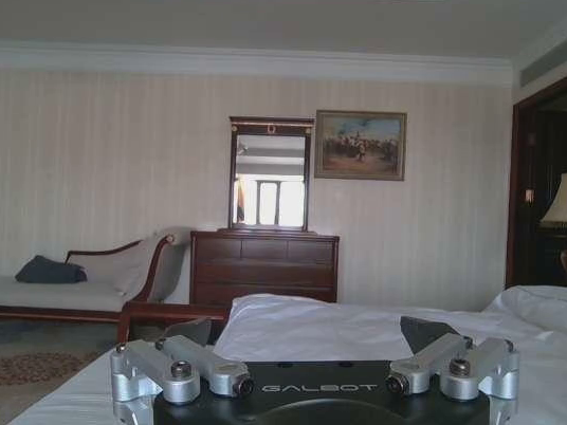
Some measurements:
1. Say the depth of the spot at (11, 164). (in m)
3.78 metres
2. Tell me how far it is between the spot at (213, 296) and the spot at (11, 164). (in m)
2.27 metres
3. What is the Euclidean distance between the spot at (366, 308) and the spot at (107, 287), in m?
2.42 metres
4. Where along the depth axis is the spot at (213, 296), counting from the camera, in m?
3.24 metres
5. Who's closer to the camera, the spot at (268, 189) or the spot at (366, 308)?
The spot at (366, 308)
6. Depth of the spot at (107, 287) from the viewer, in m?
3.30 metres
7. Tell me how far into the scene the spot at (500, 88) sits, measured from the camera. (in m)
3.78 metres
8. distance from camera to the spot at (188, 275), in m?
3.63 metres
